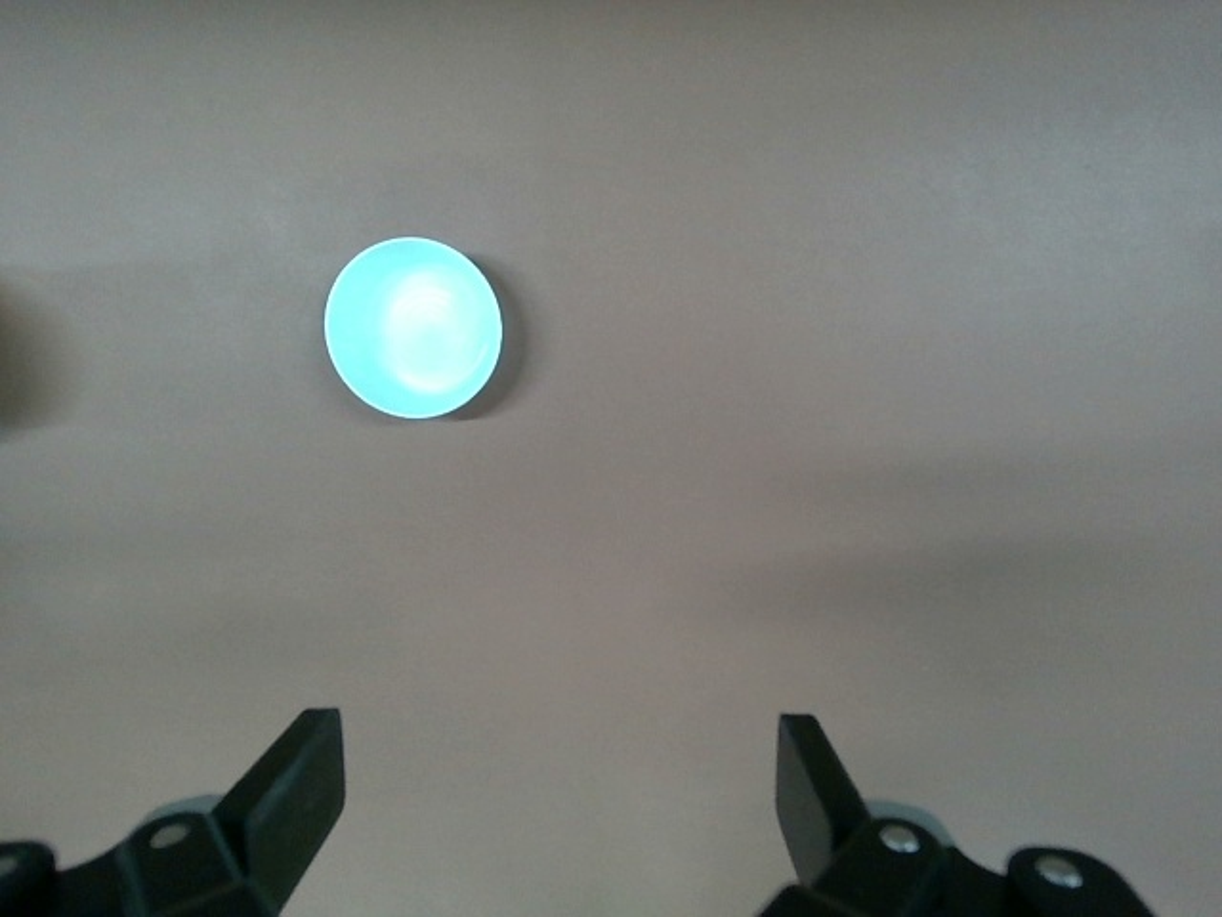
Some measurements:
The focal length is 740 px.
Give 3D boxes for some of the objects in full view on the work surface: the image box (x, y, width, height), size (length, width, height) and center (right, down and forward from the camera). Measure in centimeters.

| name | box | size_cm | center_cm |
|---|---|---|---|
| light blue bowl | [325, 237, 177, 181] | [12.0, 11.8, 2.8] | [-13.8, -9.0, 52.6] |

